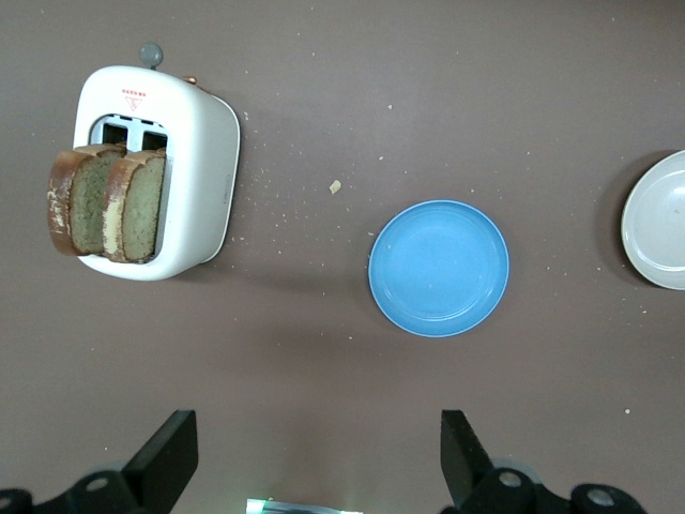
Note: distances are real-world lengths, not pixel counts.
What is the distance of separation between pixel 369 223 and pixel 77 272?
0.443 metres

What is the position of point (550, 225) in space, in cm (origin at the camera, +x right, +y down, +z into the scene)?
(29.5, -5.2, 59.6)

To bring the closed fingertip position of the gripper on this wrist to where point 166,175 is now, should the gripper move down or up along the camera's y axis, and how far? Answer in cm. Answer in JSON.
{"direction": "up", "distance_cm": 15.3}

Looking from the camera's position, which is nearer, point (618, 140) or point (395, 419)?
point (618, 140)

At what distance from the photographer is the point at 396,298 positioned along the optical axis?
0.612 metres

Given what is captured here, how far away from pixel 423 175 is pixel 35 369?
669 mm

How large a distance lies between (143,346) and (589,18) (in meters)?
0.785

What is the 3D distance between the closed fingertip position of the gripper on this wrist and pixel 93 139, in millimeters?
409

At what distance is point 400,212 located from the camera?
1.951ft

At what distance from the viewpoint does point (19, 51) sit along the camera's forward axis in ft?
1.831

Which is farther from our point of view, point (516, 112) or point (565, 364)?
point (565, 364)

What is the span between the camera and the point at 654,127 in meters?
0.568

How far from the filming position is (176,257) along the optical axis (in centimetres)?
45.0

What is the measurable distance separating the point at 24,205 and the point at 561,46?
786 mm

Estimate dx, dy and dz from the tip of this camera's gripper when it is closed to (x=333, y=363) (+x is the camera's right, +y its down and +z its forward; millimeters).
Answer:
(-9, 95, 476)

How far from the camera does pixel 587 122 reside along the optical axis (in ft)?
1.863

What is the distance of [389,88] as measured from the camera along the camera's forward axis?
563 mm

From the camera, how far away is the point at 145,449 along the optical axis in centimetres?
12.1

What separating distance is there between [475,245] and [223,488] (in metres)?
0.568

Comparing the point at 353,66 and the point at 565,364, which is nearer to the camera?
the point at 353,66

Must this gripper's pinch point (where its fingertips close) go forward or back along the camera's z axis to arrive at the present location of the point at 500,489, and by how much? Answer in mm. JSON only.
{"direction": "back", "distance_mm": 65}

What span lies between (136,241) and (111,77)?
16.7cm

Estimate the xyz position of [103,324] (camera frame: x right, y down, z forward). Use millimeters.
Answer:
(-373, 98, 633)

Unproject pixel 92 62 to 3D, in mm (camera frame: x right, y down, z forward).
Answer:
(-345, -271, 560)

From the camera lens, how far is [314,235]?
1.978ft
